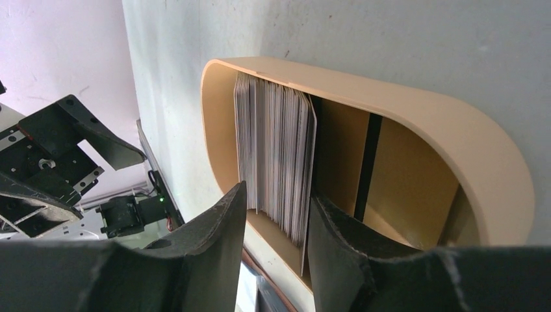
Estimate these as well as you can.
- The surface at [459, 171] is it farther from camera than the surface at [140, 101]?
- No
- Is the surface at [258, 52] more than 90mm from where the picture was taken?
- Yes
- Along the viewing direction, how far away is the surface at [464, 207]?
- The depth is 99mm.
